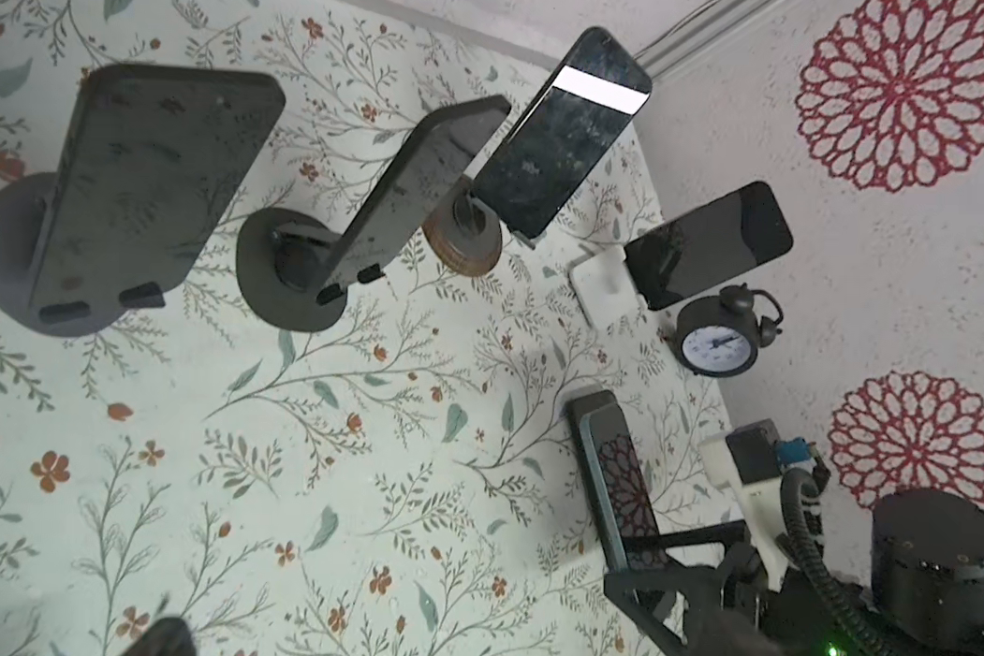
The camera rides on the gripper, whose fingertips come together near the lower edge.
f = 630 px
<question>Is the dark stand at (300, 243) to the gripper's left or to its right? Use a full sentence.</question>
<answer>In this image, the dark stand at (300, 243) sits on the gripper's left.</answer>
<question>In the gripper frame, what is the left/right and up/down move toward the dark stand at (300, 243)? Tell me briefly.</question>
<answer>You'd move 10.0 centimeters left and 7.6 centimeters down.</answer>
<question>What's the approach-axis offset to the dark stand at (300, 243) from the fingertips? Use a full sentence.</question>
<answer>Depth-wise, along the approach, the dark stand at (300, 243) lies in front of the fingers by 33.3 centimeters.</answer>
